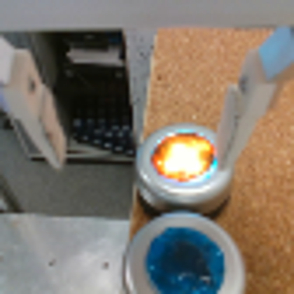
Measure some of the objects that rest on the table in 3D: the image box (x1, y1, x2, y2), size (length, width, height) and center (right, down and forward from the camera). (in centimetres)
- silver metal can: [136, 122, 234, 214]; [6.4, 6.3, 4.1]; [2.3, 2.2, 26.4] cm

